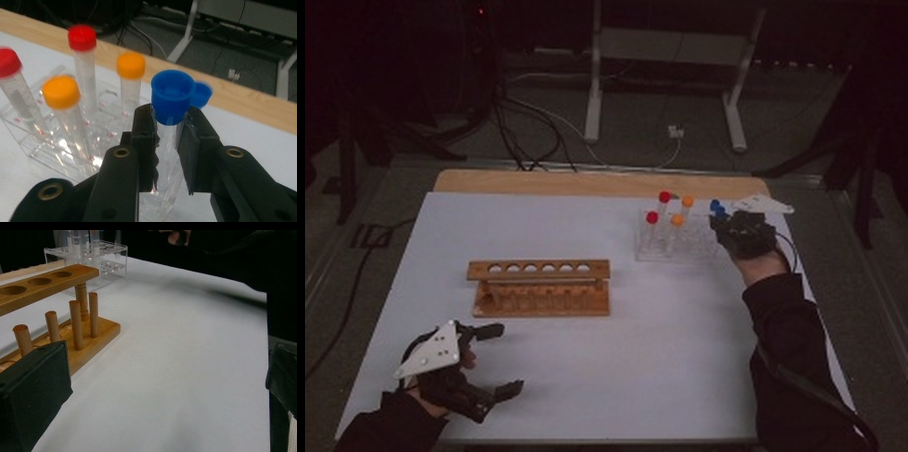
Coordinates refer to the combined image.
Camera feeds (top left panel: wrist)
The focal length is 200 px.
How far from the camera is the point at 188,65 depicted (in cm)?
143.1

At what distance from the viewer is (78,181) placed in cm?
20.2

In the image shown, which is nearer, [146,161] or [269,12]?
[146,161]

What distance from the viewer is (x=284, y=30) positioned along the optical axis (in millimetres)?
1343

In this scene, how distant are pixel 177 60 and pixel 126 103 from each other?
135.0 centimetres

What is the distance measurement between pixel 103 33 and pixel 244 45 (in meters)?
1.178

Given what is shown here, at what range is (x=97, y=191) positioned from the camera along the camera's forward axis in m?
0.052

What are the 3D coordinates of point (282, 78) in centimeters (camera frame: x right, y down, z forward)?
(92.0, -22.6, 138.5)

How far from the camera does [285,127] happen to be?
310 millimetres

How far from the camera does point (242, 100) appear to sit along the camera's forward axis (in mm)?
341

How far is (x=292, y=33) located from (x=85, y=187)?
1687 millimetres

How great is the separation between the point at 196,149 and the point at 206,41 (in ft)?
5.849

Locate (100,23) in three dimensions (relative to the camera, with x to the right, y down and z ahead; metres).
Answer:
(-0.356, -0.653, 1.492)

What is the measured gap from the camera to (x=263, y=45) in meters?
1.725

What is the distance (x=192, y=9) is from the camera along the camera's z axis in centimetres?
143.9

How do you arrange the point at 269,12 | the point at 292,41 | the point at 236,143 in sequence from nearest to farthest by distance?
the point at 236,143, the point at 269,12, the point at 292,41

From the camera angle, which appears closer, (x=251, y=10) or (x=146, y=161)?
(x=146, y=161)
